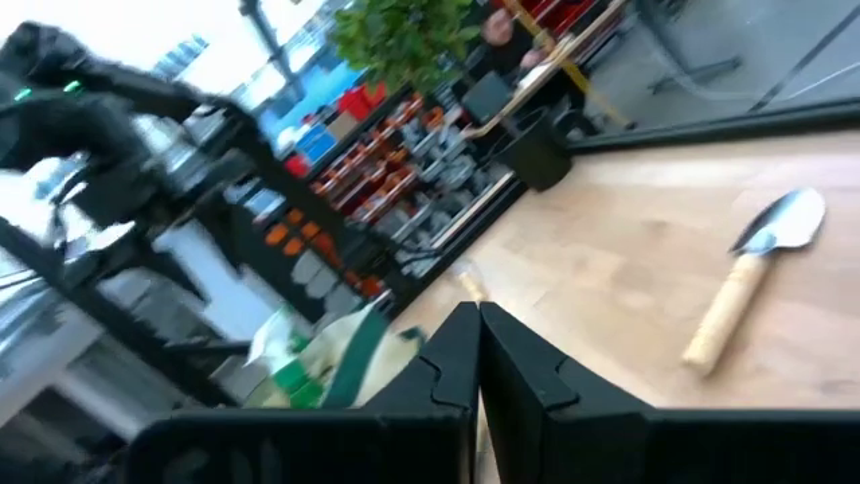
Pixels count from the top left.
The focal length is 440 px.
gripper close to the wooden-handled trowel: should it move right or left to back off?
Answer: left
Hey, the place where the wooden handle at pixel (739, 288) is: how would the wooden-handled trowel at pixel (784, 227) have to move to get there, in the camera's left/right, up/down and forward/back? Measure in centimeters. Roughly is fine. Positive means right and up and forward.
Answer: -4, -4, -2
